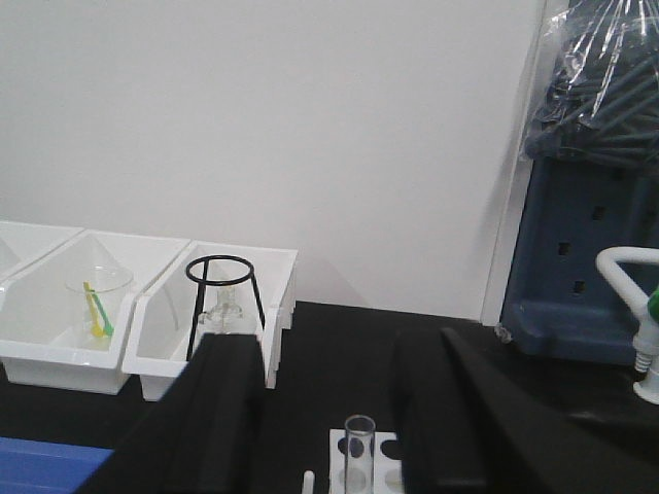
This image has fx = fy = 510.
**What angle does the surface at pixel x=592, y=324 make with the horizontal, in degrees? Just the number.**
3

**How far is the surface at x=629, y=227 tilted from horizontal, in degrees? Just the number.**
90

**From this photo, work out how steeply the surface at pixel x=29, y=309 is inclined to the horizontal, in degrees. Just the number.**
87

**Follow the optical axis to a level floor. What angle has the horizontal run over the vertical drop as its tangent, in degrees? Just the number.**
68

